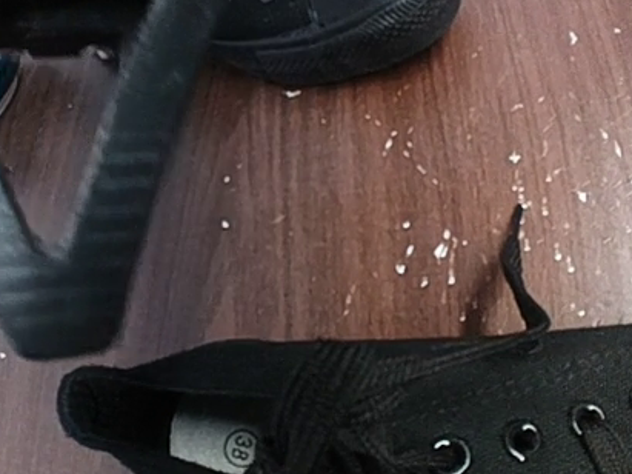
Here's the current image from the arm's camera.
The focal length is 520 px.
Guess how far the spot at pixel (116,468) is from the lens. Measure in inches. The z-distance from the camera to the spot at pixel (116,468) is 7.6 in.
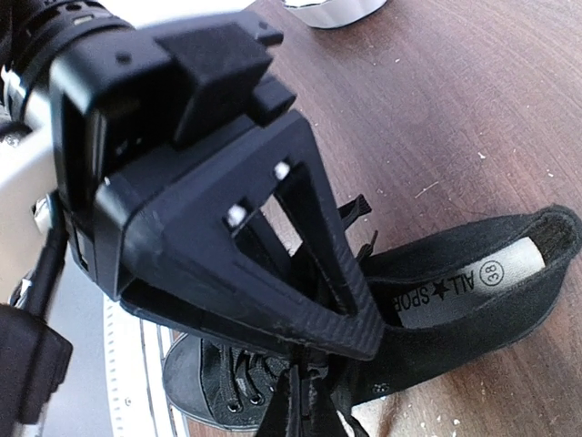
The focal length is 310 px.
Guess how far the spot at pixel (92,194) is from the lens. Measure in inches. The z-distance from the camera to the spot at pixel (92,194) is 2.5 in.
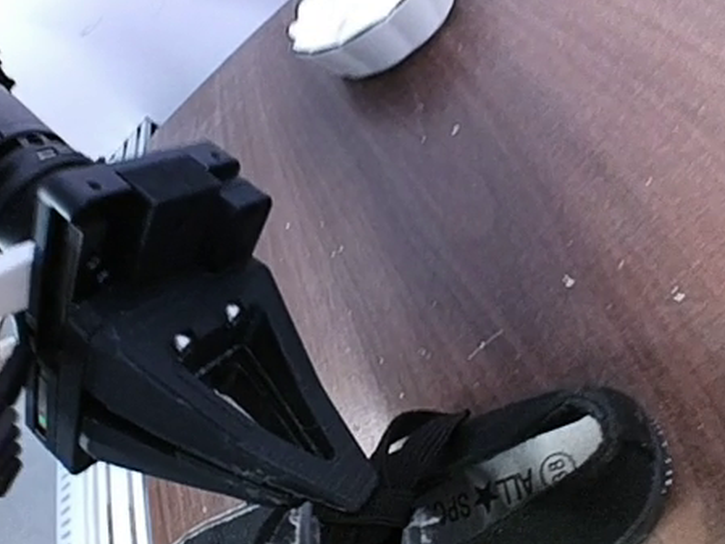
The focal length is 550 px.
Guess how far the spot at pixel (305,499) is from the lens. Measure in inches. The z-distance from the camera to the spot at pixel (305,499) is 5.3 in.
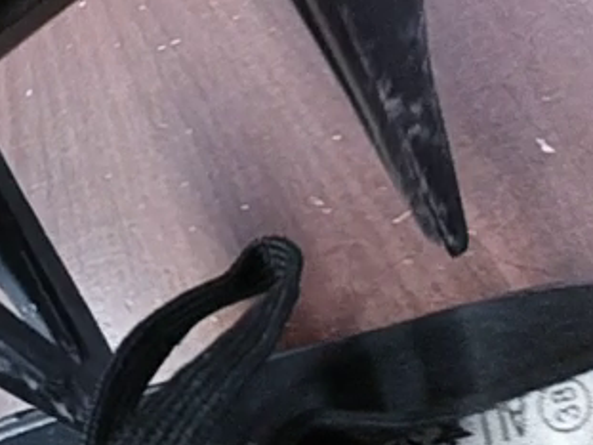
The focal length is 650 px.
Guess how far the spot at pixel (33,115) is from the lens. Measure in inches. The z-distance from the camera to the spot at pixel (33,115) is 9.5 in.
